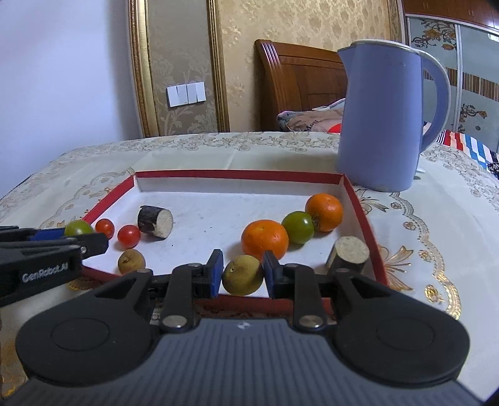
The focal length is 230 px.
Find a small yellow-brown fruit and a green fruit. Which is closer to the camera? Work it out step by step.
Small yellow-brown fruit: pixel (242, 275), depth ≈ 12.2 cm
Green fruit: pixel (298, 227), depth ≈ 22.1 cm
Depths: 12.2 < 22.1
Answer: small yellow-brown fruit
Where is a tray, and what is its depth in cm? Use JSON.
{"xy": [236, 174], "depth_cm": 32.4}
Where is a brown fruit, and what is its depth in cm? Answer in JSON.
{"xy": [131, 260], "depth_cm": 19.8}
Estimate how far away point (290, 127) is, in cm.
106.0
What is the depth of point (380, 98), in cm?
27.4
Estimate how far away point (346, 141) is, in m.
0.353
